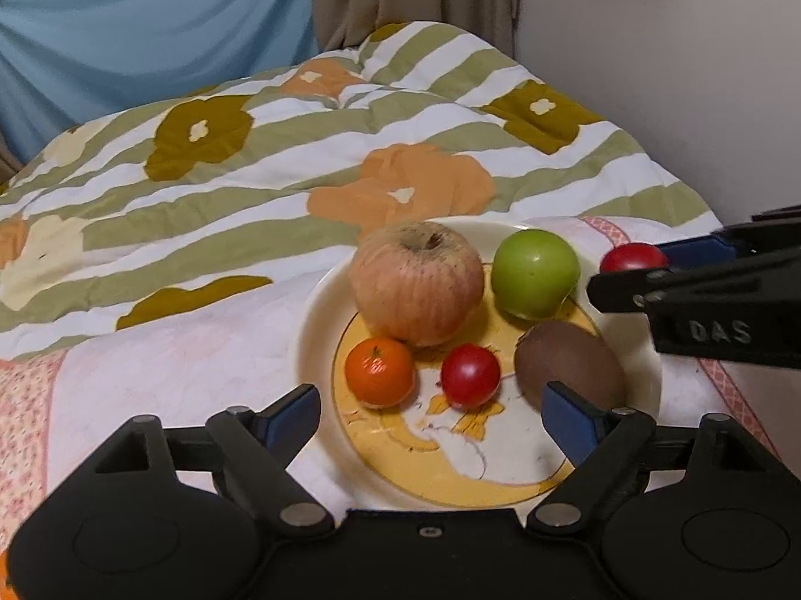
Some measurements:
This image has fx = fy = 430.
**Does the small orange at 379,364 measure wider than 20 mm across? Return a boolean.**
True

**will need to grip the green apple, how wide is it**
50 mm.

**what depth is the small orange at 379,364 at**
214 mm.

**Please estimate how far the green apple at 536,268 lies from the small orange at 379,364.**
100 mm.

